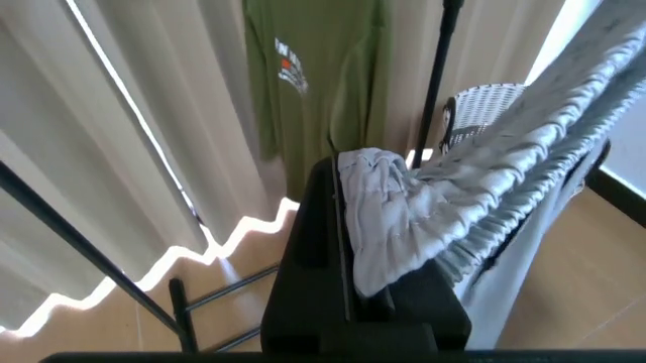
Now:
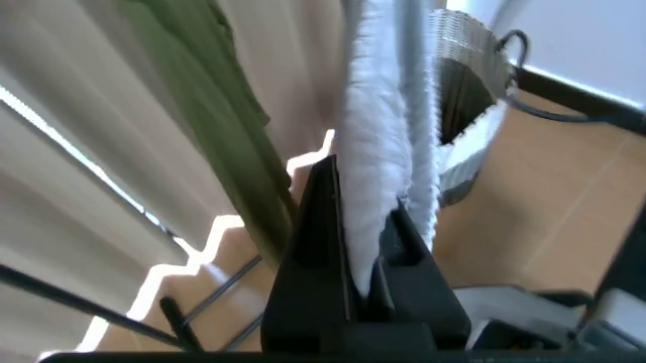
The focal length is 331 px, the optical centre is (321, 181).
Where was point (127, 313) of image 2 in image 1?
[137, 282]
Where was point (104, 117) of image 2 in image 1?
[180, 100]
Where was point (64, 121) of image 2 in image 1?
[145, 94]
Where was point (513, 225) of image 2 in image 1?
[538, 318]
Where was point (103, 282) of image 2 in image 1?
[125, 247]
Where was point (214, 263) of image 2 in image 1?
[229, 260]
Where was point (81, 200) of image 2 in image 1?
[134, 167]
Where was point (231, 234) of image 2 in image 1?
[253, 237]
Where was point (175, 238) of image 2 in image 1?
[201, 224]
